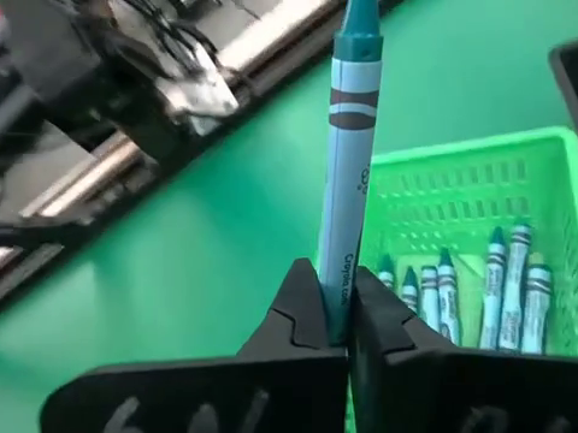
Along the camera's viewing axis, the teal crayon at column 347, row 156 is 0.08 meters out.
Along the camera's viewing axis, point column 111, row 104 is 0.35 meters out.
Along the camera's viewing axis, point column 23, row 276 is 0.43 meters out.
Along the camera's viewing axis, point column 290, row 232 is 0.30 meters out.
